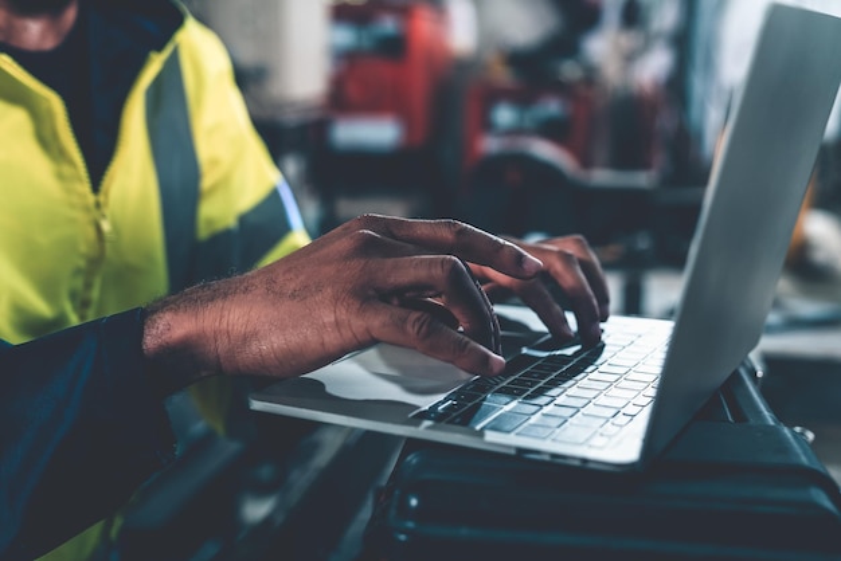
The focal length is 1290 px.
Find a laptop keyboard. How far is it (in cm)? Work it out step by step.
Position in the image: (563, 391)
Edge pixels: (413, 415), (660, 369)
Apparent span = √((660 - 413)² + (415 - 369)²) = 251 px
Physical span ≈ 18.0 cm
Distance from the camera = focal length · physical span / apparent span = 1290 · 18.0 / 251 = 92.5 cm
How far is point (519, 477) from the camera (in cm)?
78.5
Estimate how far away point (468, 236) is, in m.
0.963
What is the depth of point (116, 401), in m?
0.921
